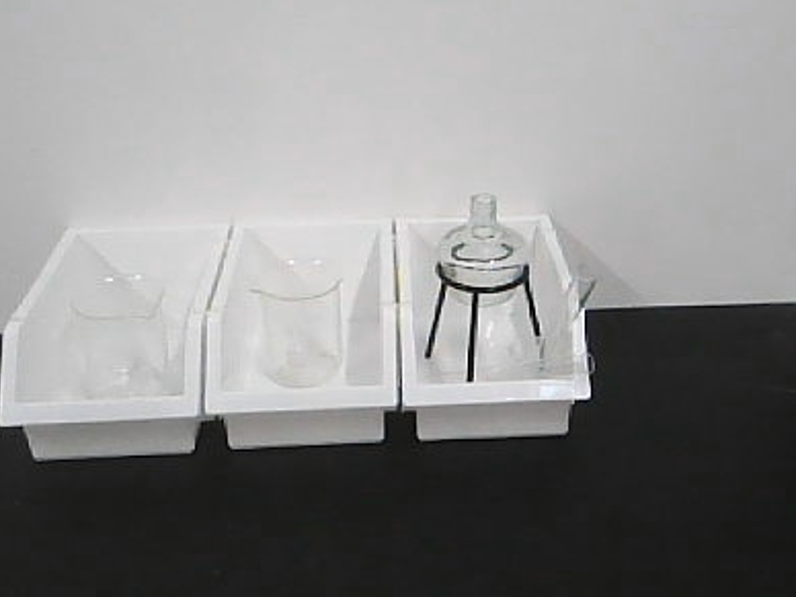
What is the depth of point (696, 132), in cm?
98.6
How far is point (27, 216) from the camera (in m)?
0.978
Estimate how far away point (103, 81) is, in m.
0.928
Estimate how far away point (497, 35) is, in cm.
93.8
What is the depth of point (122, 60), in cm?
92.2
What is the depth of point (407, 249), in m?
0.981
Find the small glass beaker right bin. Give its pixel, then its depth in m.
(563, 325), 0.839 m
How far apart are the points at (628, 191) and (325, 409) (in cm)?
38.6
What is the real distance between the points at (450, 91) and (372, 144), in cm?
9.2
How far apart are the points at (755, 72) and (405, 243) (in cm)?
37.6
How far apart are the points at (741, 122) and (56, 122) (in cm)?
65.3
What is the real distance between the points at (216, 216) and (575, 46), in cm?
38.2
